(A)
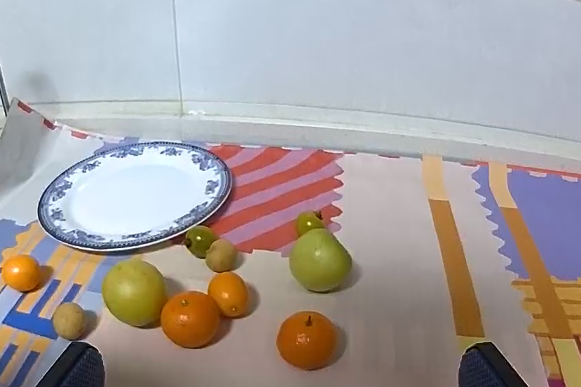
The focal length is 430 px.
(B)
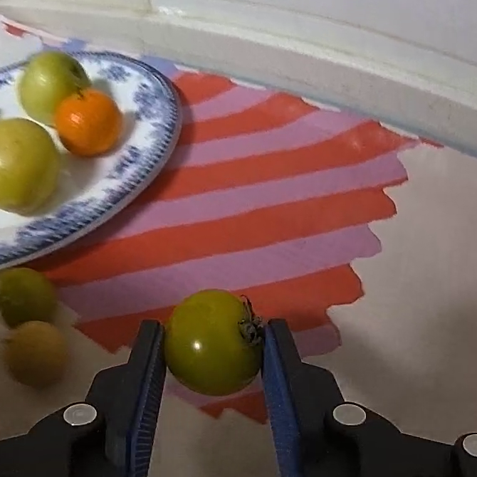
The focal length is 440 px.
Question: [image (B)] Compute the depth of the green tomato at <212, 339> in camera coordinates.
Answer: around 108 millimeters

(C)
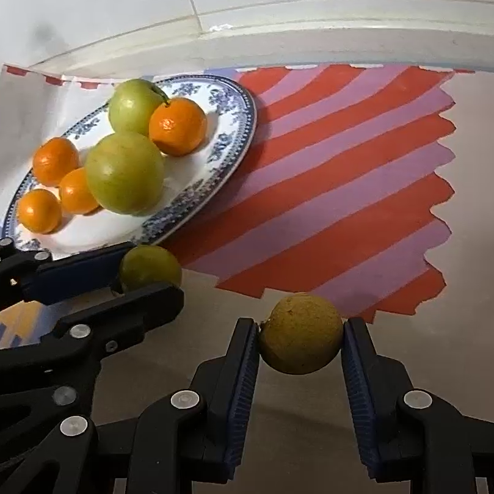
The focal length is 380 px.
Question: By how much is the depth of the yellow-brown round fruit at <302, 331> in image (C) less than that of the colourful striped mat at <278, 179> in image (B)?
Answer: 130 millimeters

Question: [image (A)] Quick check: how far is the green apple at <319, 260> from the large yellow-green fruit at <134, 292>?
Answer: around 139 millimeters

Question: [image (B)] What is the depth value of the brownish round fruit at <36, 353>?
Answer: around 151 millimeters

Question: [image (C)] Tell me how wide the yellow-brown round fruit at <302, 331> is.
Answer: around 24 millimeters

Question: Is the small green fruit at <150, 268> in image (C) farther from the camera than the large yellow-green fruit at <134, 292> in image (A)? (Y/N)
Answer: N

